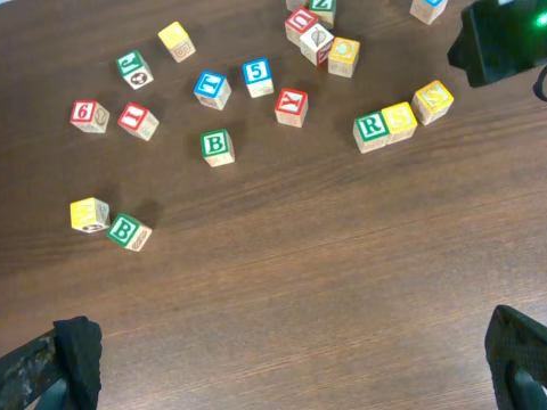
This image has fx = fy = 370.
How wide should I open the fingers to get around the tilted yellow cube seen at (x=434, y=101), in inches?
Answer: Roughly 1.4 in
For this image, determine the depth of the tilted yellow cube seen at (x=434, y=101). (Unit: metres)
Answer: Roughly 0.394 m
